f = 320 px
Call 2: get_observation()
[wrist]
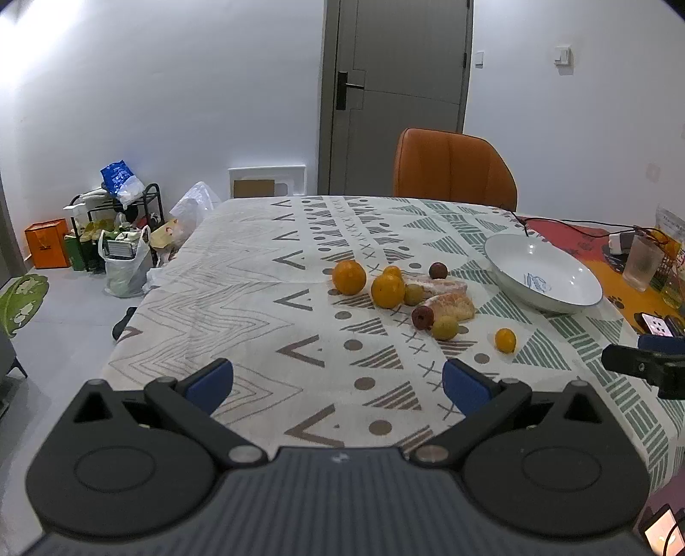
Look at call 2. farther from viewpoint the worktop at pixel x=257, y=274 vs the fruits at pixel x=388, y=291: The worktop
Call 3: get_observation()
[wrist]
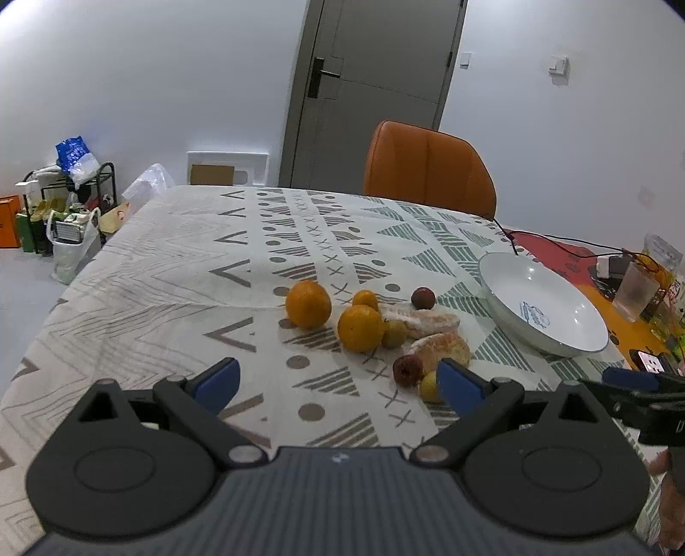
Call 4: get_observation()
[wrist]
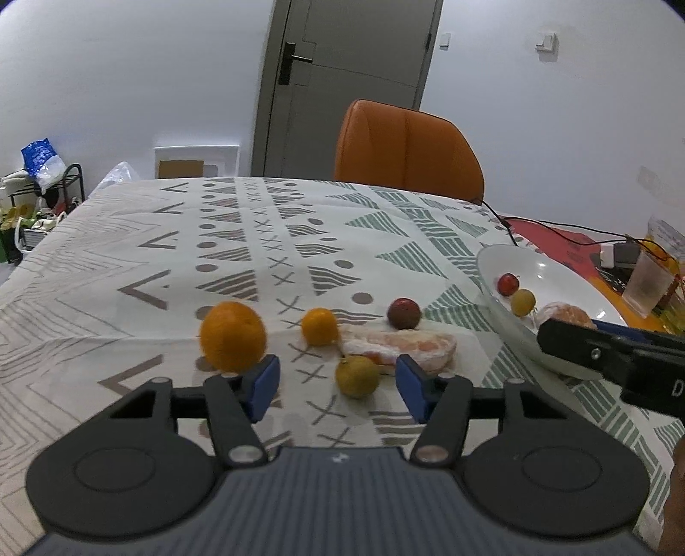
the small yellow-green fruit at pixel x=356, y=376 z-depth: 6.8 in
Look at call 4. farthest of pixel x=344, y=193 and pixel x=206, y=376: Pixel x=344, y=193
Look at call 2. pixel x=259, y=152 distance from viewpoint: 65.8 in
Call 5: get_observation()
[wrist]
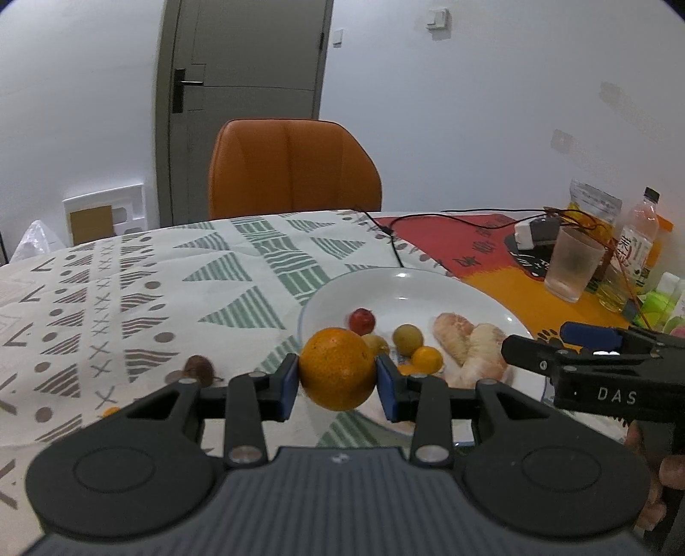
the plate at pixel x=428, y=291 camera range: 12.4 in
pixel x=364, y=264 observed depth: 15.7 in
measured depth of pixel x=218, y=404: 3.5 in
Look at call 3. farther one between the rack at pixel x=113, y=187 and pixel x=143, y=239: The rack at pixel x=113, y=187
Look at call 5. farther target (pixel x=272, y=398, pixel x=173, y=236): Pixel x=173, y=236
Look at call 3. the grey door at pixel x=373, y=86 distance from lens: 58.4 in
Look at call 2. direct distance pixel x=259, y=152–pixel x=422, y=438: 69.9 in
